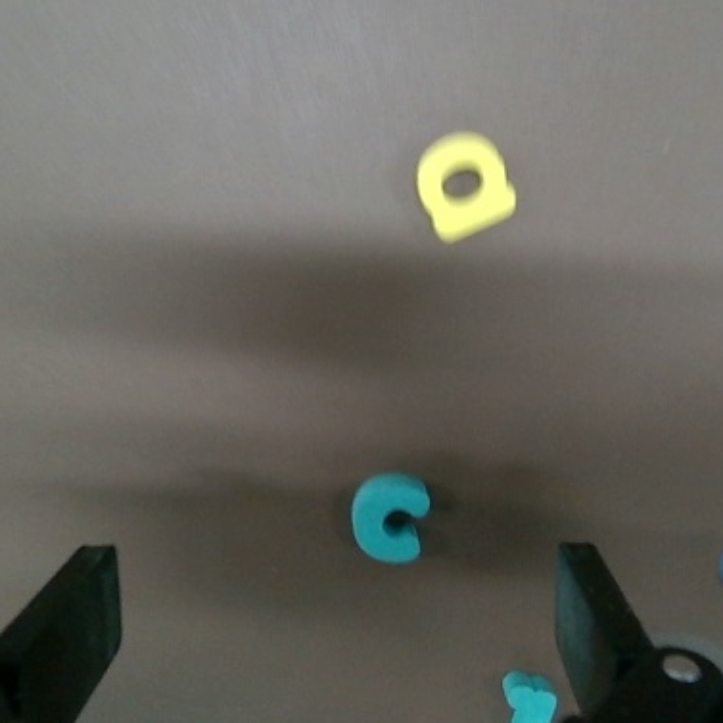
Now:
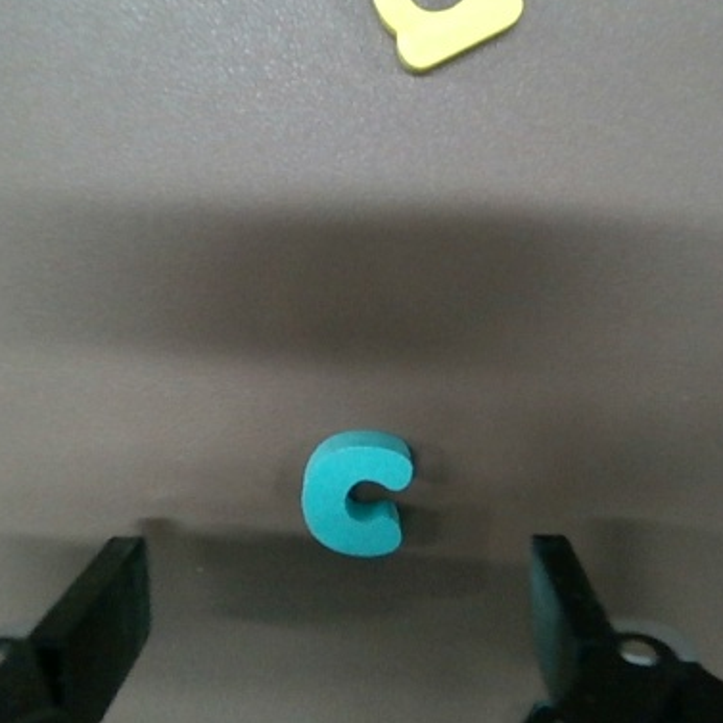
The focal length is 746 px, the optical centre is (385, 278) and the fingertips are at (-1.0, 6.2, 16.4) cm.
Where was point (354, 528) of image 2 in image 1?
[387, 542]
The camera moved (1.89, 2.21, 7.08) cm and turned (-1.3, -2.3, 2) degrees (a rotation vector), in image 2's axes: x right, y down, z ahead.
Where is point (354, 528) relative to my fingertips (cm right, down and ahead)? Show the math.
In image 1: (387, 542)
Lens distortion: small
Corrected for the turn = (387, 542) rotated by (1.3, 2.3, -2) degrees = (426, 523)
Parallax in x = 426 − 354 = 72 px
Pixels from centre = 426 − 385 = 41 px
Depth = (focal length × move right − pixels from centre × move ahead) / parallax = (746 × 1.89 − 41 × 7.08) / 72 = (1409.94 − 290.28) / 72 = 1119.66 / 72 = 15.6 cm
Right of the camera = (x − centre x) × depth / focal length = (354 − 385) × 15.6 / 746 = -0.6 cm
Down from the camera = (y − centre y) × depth / focal length = (528 − 278) × 15.6 / 746 = 5.2 cm
From the fingertips = (right, down, depth) − fingertips = (-0.6, 5.2, 15.6) − (-1.0, 6.2, 16.4) = (0.4, -1.0, -0.8) cm
If I closed now, would that point be between the fingertips? maybe
